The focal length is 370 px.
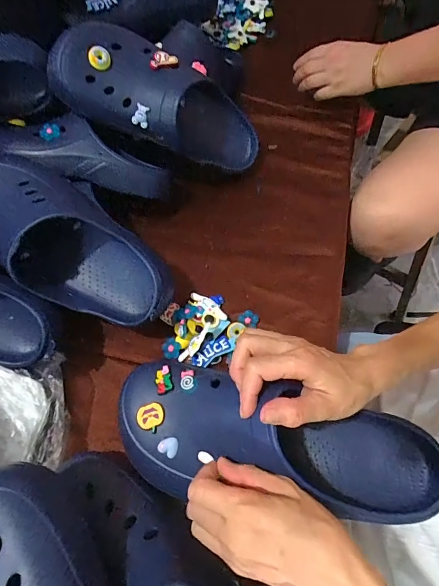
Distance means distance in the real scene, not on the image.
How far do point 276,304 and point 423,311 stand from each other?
2.946ft

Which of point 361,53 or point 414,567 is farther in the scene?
point 361,53

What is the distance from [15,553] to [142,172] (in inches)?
16.61

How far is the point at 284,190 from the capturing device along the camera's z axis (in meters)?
0.560

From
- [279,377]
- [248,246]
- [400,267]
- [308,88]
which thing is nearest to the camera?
[279,377]

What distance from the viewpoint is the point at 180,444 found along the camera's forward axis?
34.2 cm

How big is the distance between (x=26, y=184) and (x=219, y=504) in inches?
14.51

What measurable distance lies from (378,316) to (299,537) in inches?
38.39

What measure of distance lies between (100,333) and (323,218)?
352 mm

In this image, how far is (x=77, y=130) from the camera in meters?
0.481

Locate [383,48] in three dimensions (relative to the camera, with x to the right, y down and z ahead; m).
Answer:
(0.238, -0.355, 0.539)

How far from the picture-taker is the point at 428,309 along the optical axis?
1.157m

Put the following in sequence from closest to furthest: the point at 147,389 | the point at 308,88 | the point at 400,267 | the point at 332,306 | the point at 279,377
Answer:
the point at 279,377 < the point at 147,389 < the point at 332,306 < the point at 308,88 < the point at 400,267

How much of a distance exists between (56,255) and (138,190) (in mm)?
137

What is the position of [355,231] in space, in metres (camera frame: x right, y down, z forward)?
(0.205, -0.093, 0.561)

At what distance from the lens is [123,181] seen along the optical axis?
493 mm

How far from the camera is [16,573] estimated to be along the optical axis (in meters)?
0.226

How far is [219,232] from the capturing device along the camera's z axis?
53.7cm

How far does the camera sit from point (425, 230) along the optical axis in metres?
0.560

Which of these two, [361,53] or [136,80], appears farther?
[361,53]

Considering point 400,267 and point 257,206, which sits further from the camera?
point 400,267

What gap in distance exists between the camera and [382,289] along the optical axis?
113.7 cm

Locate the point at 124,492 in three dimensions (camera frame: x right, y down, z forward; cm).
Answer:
(-8.6, 18.0, 33.5)
